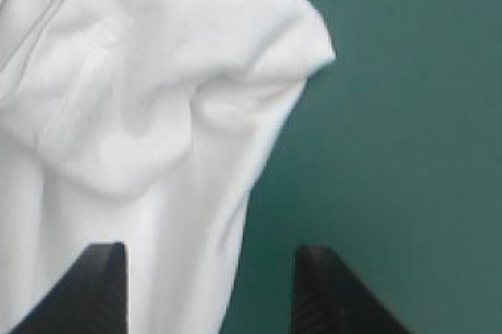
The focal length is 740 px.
Say whether the arm needs to shift left or right to align with the white cloth near (x=120, y=101). Answer: Hmm, left.
Distance from the jaw tips to the white cloth near (x=120, y=101) along the approach axis in mm? No need to be exact. Answer: 102 millimeters forward.
